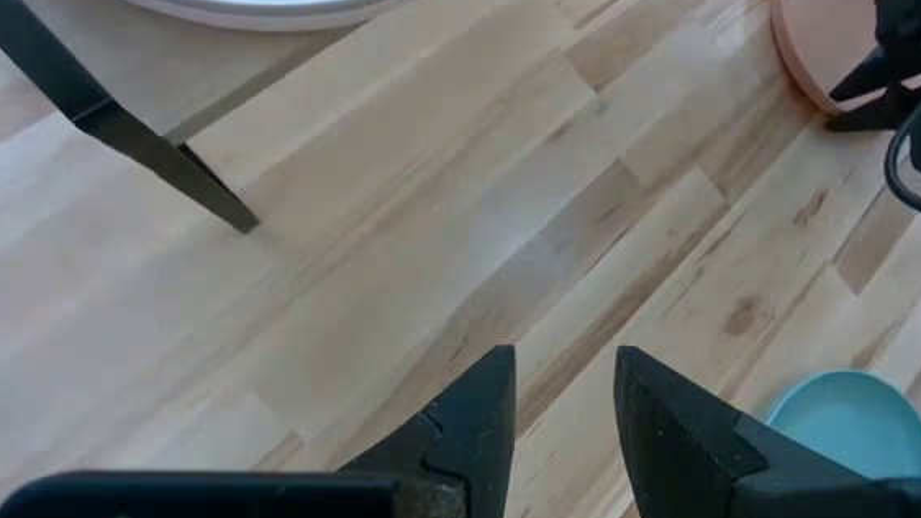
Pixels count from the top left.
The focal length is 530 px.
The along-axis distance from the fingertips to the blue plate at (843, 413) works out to 26.1 cm.
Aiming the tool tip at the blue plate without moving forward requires 24.2 cm to the right and 18.8 cm down.
